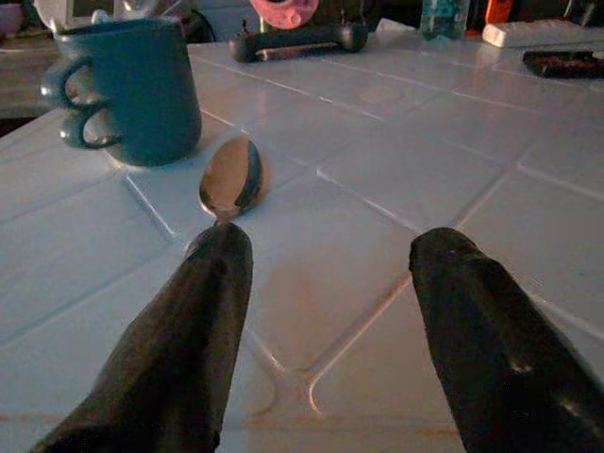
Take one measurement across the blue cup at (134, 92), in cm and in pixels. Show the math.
True size ≈ 7.6 cm
Edge pixels: (65, 107), (192, 81)
Size in pixels = sqrt((192 - 65)^2 + (107 - 81)^2) = 130 px
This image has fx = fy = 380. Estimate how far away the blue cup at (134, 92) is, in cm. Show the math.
Depth = focal length * true size / size in pixels = 380 * 7.6 / 130 = 22.2 cm
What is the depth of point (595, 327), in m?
0.142
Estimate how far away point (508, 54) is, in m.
0.481
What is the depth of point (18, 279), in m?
0.183
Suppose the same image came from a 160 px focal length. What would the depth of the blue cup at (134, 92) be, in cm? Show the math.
Depth = focal length * true size / size in pixels = 160 * 7.6 / 130 = 9.4 cm
